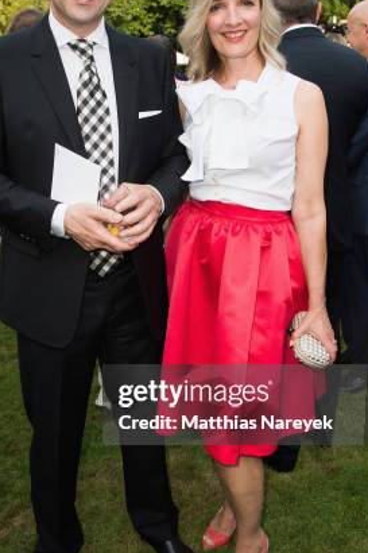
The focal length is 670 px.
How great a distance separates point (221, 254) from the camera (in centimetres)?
240

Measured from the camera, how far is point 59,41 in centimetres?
219

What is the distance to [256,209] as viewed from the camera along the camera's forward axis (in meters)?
2.37

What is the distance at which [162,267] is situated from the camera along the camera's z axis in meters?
2.52

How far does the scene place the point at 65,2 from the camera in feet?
6.97

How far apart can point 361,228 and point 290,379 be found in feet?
5.79

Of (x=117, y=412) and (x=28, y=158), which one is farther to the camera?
(x=117, y=412)

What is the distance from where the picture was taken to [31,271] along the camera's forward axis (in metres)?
2.27

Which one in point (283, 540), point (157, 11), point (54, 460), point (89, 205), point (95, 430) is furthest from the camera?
point (157, 11)

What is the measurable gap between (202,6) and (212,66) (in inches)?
9.5

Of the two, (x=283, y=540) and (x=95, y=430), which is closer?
(x=283, y=540)

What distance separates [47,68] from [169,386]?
1.23 meters

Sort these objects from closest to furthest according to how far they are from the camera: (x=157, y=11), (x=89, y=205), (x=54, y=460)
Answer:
(x=89, y=205)
(x=54, y=460)
(x=157, y=11)

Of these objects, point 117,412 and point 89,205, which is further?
point 117,412

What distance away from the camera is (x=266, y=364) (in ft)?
7.88

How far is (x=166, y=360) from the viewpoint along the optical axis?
254 cm

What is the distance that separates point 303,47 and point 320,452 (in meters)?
2.12

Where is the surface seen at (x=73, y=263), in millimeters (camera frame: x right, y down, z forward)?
(-368, -43, 2237)

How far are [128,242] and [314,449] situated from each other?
2.13 m

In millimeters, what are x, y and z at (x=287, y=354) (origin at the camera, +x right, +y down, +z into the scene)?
(377, 282, 2468)

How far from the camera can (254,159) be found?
90.0 inches

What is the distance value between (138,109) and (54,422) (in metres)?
1.16

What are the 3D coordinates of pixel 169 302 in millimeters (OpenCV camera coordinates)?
(-57, 100, 2579)
